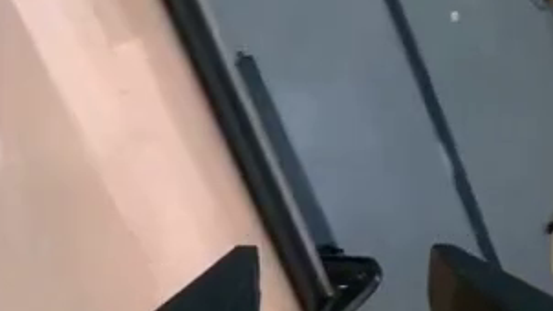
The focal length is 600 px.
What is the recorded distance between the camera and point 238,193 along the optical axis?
1.515 ft

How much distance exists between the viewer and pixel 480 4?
81.97 inches

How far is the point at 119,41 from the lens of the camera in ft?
1.376

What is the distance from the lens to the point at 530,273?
6.819 ft

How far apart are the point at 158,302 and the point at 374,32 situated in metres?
1.503

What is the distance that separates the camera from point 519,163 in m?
2.115

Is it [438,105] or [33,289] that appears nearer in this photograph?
[33,289]

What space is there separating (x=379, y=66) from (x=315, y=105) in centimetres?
28.6

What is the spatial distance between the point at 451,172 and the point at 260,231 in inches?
61.16

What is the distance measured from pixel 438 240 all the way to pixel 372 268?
1.419 metres

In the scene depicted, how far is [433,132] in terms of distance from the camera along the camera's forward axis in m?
1.888

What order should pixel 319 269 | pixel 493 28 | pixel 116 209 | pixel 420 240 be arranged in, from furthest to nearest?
1. pixel 493 28
2. pixel 420 240
3. pixel 319 269
4. pixel 116 209

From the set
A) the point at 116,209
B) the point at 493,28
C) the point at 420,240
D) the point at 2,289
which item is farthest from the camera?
the point at 493,28

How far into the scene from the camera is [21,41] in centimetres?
38.0

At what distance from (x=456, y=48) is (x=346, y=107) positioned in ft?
1.765

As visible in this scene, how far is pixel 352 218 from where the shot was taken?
1.647m

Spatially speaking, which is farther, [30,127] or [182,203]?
[182,203]

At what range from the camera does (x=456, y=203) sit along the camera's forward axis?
1.913 m

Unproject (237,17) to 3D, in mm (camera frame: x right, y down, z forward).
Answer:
(-99, -347, 1517)

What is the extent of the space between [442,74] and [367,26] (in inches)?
12.84

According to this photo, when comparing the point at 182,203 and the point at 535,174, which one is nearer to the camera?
the point at 182,203

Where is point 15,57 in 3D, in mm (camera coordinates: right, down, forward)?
(-165, -62, 378)

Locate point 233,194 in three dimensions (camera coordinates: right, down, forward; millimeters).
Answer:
(-33, 31, 458)
